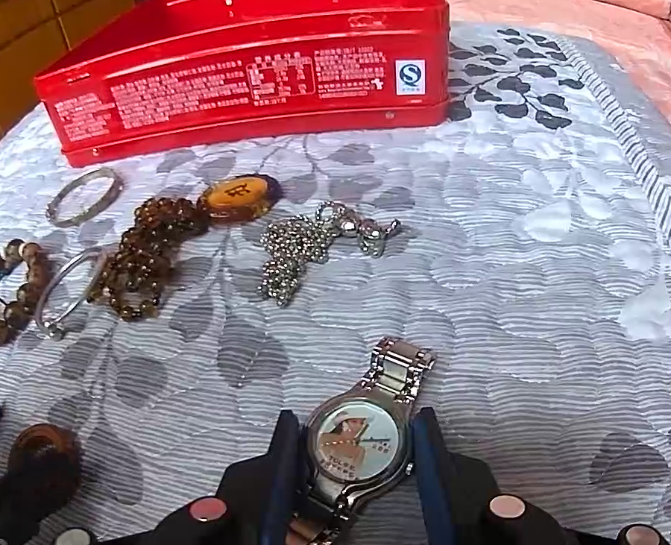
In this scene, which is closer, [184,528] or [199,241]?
[184,528]

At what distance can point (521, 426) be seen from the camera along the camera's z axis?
0.120 metres

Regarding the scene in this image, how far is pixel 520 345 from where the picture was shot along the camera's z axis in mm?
139

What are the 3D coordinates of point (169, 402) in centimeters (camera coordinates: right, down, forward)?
(-5.5, 4.2, 14.0)

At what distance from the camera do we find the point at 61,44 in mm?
1299

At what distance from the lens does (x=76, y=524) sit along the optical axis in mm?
110

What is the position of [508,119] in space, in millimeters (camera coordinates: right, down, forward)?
(98, -89, 240)

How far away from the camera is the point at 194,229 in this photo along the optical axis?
19.6 cm

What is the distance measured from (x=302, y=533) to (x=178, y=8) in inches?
18.00

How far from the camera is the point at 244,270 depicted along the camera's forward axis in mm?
177

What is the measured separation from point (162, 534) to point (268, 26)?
0.214 meters

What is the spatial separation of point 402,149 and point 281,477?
0.179 m

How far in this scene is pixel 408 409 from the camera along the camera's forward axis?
12.2 cm

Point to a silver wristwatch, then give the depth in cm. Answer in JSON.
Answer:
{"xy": [356, 447], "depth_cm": 11.3}

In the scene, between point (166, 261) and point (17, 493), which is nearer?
point (17, 493)

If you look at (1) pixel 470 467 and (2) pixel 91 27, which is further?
(2) pixel 91 27

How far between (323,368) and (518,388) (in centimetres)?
6.1

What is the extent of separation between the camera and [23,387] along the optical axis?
0.148 m
